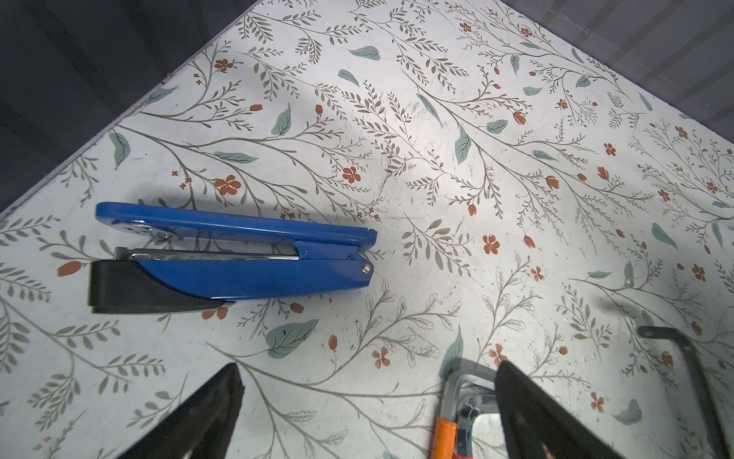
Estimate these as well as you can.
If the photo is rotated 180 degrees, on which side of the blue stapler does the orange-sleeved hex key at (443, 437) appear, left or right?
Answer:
Left.
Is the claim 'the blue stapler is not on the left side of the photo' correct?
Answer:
No.
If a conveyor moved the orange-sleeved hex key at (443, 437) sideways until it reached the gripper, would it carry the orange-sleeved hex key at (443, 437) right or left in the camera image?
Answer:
Left.
